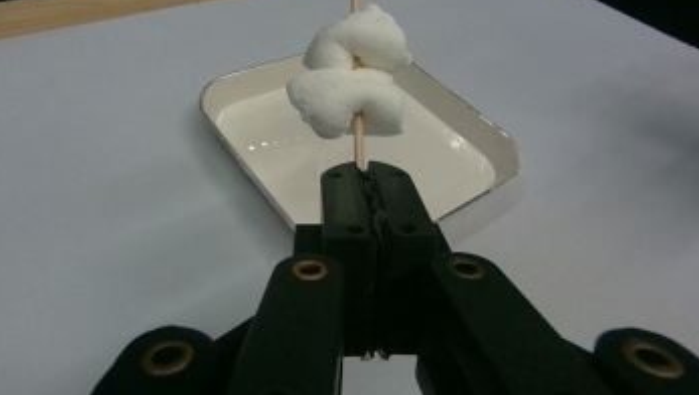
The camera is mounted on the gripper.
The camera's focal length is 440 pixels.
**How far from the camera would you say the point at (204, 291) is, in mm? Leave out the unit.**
189

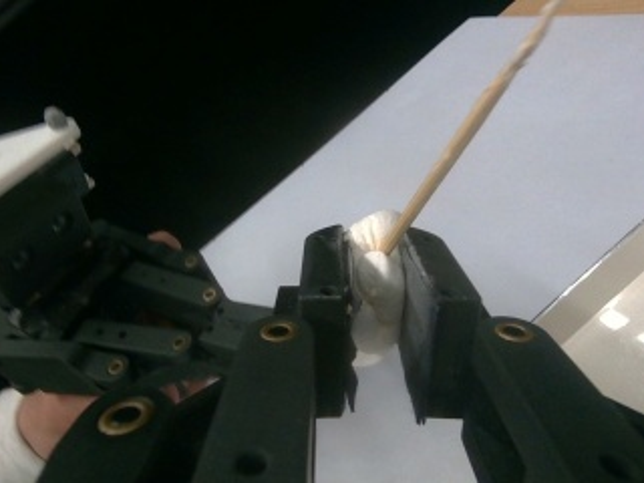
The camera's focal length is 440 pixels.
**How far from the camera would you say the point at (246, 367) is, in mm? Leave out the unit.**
63

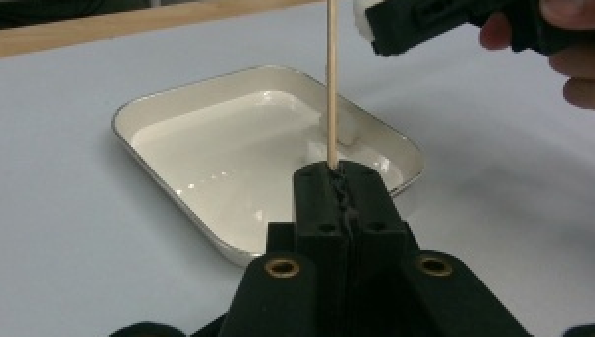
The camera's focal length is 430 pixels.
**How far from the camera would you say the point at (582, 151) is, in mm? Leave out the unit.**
340

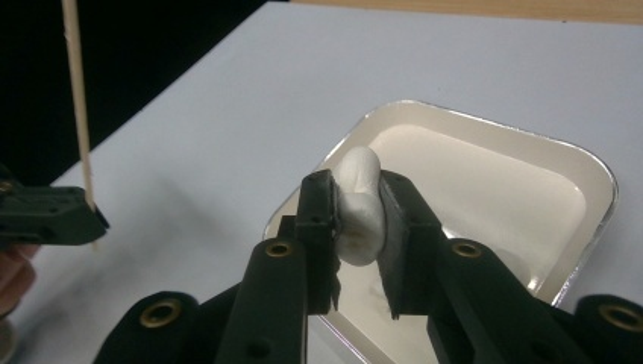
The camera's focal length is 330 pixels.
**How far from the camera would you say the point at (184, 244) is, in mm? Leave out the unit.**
262

